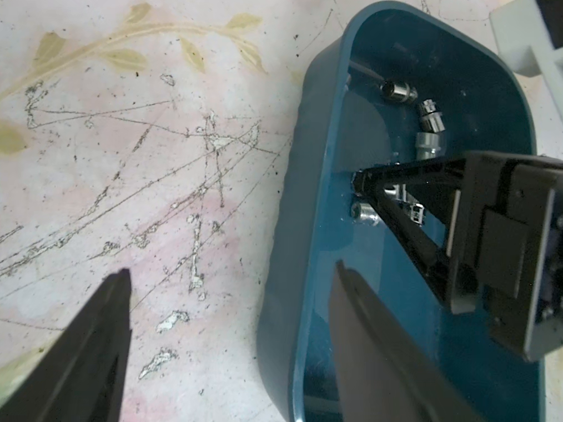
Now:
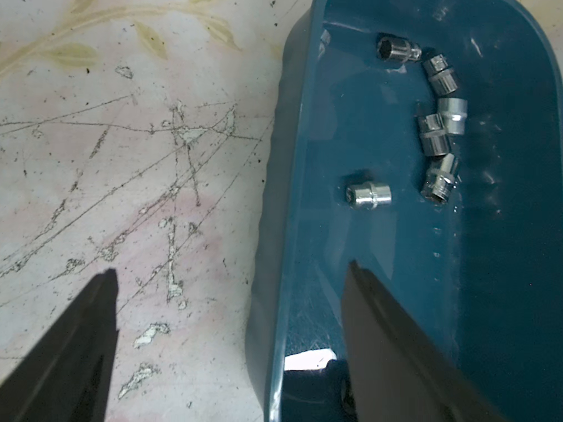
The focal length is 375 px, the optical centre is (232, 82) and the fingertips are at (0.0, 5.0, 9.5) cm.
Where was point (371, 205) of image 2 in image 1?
[372, 221]
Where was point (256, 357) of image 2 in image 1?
[274, 353]
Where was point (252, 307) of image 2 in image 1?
[265, 305]
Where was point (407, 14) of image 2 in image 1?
[408, 60]
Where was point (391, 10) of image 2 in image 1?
[395, 55]
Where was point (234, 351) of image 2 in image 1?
[243, 345]
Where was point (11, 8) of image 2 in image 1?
[77, 11]
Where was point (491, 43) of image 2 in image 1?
[475, 92]
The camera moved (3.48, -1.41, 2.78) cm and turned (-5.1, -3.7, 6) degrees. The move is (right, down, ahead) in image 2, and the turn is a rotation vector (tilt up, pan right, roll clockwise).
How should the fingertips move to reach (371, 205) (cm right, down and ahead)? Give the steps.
Match in image 1: (372, 221)
Lens distortion: small
Corrected for the turn = (372, 221) rotated by (5.1, 3.7, -6) degrees = (408, 171)
Shift in x = 408 - 371 = 37 px
Pixels from centre = 408 - 232 = 176 px
Depth = (focal length * move right - pixels from centre * move ahead) / shift = (375 * 3.48 - 176 * 2.78) / 37 = (1305 - 489.28) / 37 = 815.72 / 37 = 22.0 cm
Right of the camera ~ 8.1 cm
Down from the camera ~ 6.7 cm
From the fingertips = (right, down, depth) - fingertips = (8.1, 6.7, 22.0) - (0.0, 5.0, 9.5) = (8.1, 1.7, 12.5) cm
Would closing now pinch that exact spot? no
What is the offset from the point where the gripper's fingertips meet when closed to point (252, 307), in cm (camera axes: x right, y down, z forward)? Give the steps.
Match in image 1: (265, 305)
Lens distortion: small
Corrected for the turn = (265, 305) rotated by (5.1, 3.7, -6) degrees = (308, 258)
Shift in x = 308 - 252 = 56 px
Pixels from centre = 308 - 232 = 76 px
Depth = (focal length * move right - pixels from centre * move ahead) / shift = (375 * 3.48 - 76 * 2.78) / 56 = (1305 - 211.28) / 56 = 1093.72 / 56 = 19.5 cm
Right of the camera ~ 1.0 cm
Down from the camera ~ 11.0 cm
From the fingertips = (right, down, depth) - fingertips = (1.0, 11.0, 19.5) - (0.0, 5.0, 9.5) = (1.0, 6.0, 10.0) cm
Would closing now pinch that exact spot? no
